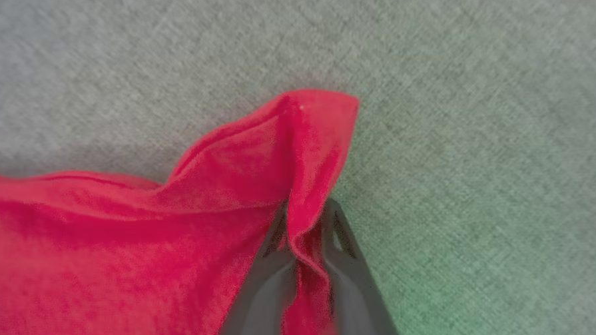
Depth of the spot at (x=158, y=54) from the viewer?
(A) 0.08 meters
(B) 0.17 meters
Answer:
(A)
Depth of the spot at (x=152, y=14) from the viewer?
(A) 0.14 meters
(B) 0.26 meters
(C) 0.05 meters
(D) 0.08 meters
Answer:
(D)
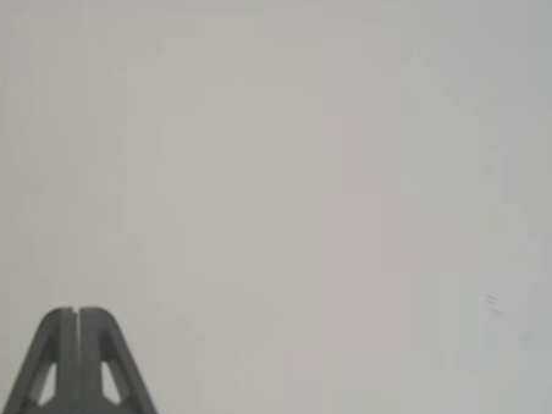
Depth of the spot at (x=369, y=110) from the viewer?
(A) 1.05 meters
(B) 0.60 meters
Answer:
(B)
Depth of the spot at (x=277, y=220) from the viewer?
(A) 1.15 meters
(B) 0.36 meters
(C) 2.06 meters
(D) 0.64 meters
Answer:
(D)
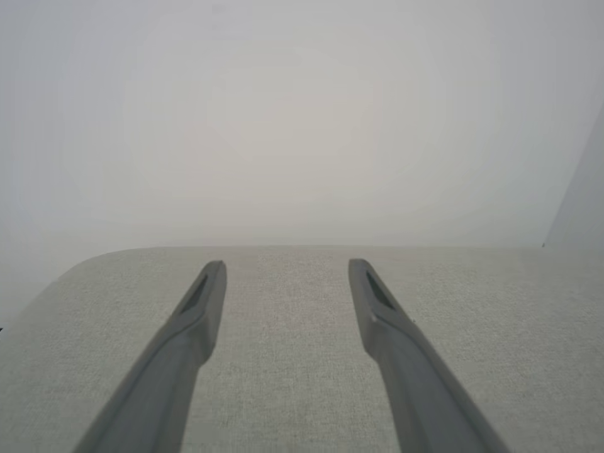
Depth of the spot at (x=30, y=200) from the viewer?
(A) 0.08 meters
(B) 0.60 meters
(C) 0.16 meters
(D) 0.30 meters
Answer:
(B)
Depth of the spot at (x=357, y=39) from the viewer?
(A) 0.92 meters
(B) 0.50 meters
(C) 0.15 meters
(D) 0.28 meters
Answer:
(B)
